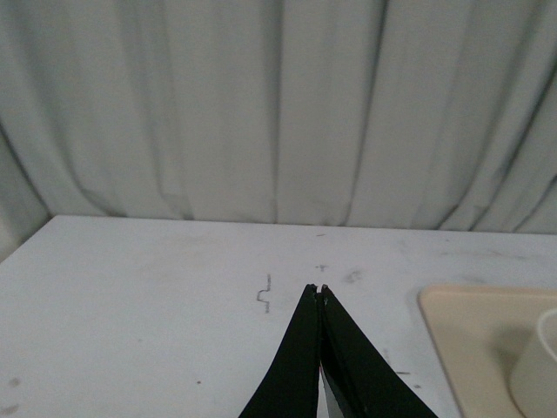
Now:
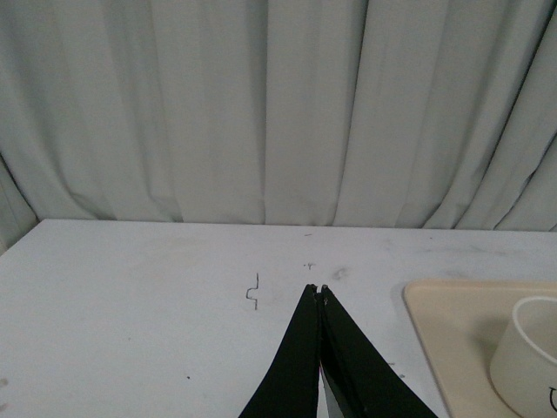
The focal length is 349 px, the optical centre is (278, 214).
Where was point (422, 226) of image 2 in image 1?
[438, 228]
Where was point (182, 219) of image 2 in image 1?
[193, 218]
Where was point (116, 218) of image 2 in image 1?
[127, 215]
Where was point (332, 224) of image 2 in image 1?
[346, 224]
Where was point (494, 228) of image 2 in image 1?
[514, 231]
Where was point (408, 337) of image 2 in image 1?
[424, 344]
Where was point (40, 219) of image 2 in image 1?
[52, 215]
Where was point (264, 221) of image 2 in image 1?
[276, 220]
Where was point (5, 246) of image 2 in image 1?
[18, 243]
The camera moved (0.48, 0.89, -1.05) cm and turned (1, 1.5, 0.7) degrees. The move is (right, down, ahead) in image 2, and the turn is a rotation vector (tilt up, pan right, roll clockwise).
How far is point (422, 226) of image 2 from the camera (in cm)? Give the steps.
Match in image 1: (438, 228)
Lens distortion: small
Without the rotation = (438, 228) rotated by (-1, -1.5, -0.7) degrees = (427, 232)
Disparity in y = 232 − 226 = 6 px, too small to triangulate
Depth ≈ 61.1 cm
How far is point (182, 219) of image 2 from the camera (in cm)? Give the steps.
Match in image 1: (193, 218)
Lens distortion: small
Without the rotation = (193, 218) rotated by (-1, -1.5, -0.7) degrees = (183, 225)
Disparity in y = 225 − 219 = 6 px, too small to triangulate
Depth ≈ 61.2 cm
